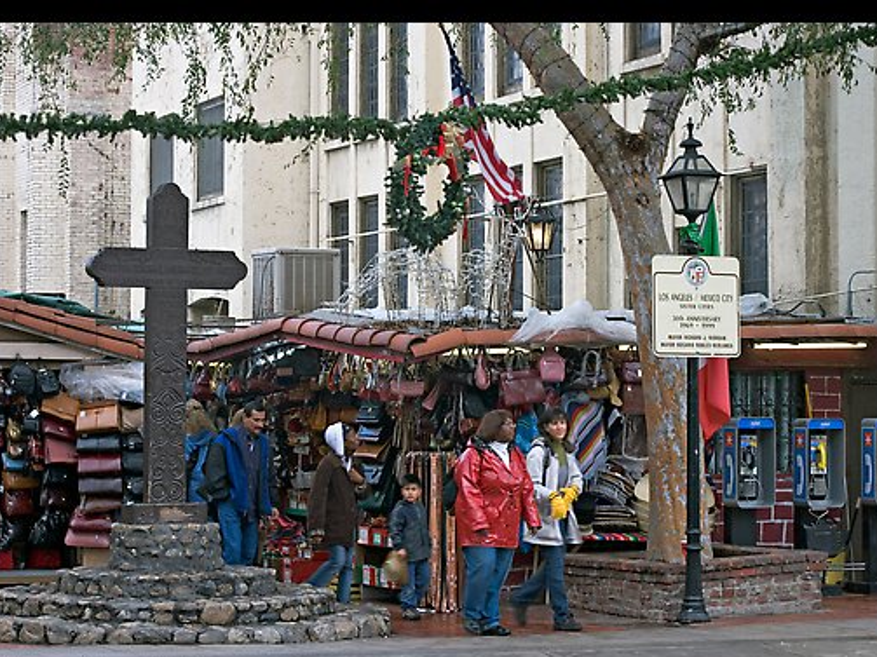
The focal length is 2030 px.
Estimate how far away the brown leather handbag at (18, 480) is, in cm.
1928.1
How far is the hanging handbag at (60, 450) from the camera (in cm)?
1907.8
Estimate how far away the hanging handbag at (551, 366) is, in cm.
1900.0
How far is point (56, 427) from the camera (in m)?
19.156
